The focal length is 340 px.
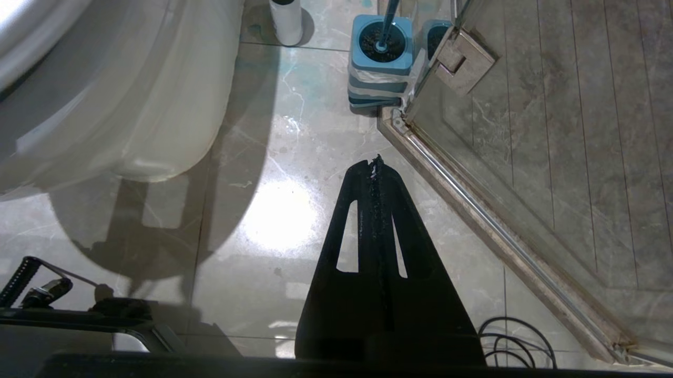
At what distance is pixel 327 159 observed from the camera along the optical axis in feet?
2.228

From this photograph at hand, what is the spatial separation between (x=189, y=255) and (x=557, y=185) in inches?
24.33

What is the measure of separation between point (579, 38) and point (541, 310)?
1.640 ft

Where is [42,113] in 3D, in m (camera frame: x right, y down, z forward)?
(-0.241, -0.063, 0.271)

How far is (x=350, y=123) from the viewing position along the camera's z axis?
0.699 m

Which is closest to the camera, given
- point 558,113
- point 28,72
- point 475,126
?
point 28,72

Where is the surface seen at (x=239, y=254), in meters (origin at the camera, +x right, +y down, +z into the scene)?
(-0.187, 0.119, 0.633)

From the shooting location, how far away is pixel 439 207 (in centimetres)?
66.4

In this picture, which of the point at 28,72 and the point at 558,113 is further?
the point at 558,113

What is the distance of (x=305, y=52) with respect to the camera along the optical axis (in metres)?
0.732

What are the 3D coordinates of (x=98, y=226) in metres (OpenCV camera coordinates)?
(-0.455, 0.066, 0.632)

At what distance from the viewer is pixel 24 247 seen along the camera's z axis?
2.032 ft

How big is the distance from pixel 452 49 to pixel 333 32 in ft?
1.258

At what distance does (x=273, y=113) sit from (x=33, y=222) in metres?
0.497

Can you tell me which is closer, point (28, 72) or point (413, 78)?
point (28, 72)

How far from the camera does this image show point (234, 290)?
61.9 centimetres

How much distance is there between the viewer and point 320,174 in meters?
0.672

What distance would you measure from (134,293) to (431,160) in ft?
1.972

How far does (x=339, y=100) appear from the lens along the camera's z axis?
2.328 feet

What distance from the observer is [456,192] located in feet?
2.096

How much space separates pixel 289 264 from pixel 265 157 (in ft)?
0.714

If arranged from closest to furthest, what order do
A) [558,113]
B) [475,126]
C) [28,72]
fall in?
[28,72], [558,113], [475,126]

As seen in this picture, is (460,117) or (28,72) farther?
(460,117)
